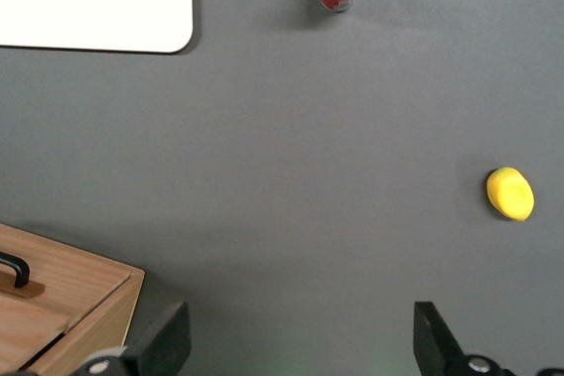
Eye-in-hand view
Is the yellow lemon-like fruit's width under 5.4 in? (Y/N)
=> Y
